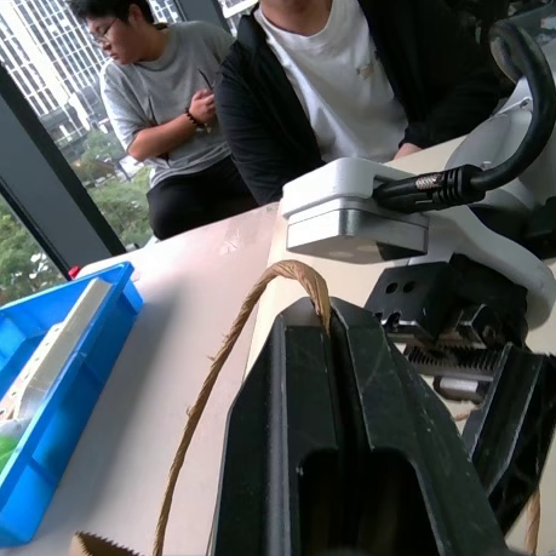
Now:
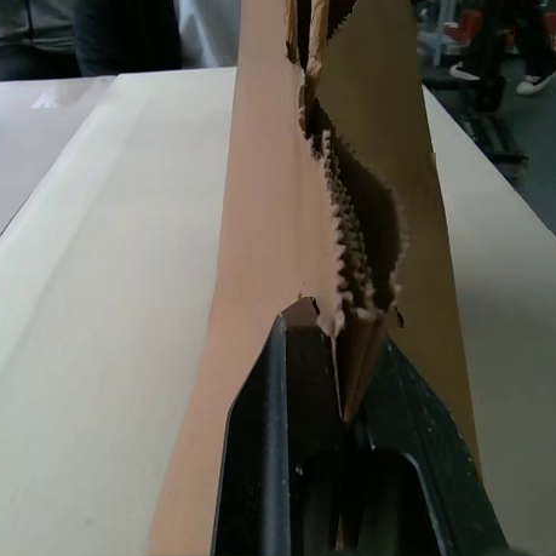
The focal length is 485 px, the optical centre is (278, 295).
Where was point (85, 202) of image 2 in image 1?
hidden
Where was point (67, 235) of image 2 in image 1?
hidden
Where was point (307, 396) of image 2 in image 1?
on the gripper
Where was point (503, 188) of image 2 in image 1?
out of view
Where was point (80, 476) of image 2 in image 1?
out of view
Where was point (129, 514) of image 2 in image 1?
out of view
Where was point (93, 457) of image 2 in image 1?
out of view
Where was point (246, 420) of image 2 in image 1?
on the gripper
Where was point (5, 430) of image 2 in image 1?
out of view
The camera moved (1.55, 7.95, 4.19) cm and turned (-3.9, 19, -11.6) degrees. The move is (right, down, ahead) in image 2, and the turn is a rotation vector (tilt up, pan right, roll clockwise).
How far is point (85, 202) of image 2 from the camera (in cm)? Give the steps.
Same point in image 1: hidden, so can't triangulate
Depth ≈ 36.1 cm
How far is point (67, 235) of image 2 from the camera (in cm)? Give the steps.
Same point in image 1: hidden, so can't triangulate
Depth ≈ 32.7 cm
